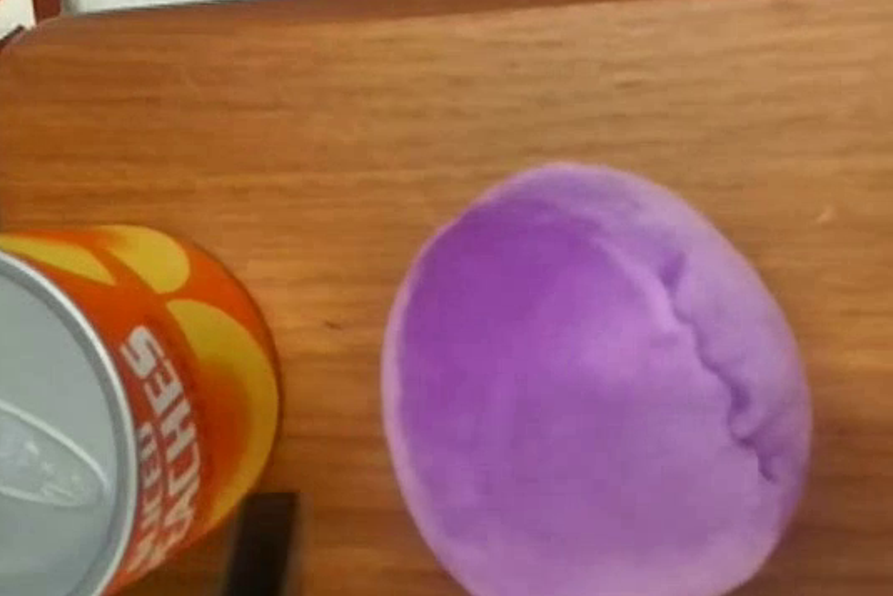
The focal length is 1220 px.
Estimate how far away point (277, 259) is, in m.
0.229
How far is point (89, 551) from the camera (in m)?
0.193
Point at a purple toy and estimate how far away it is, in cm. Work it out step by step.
Position in the image: (595, 379)
Edges: (403, 493), (776, 306)
Size in pixels = √((776 − 403)² + (493 − 306)²) = 417 px
Physical size ≈ 5.7 cm
Distance = focal length × physical size / size in pixels = 1220 × 5.7 / 417 = 16.7 cm
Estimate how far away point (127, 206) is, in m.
0.236
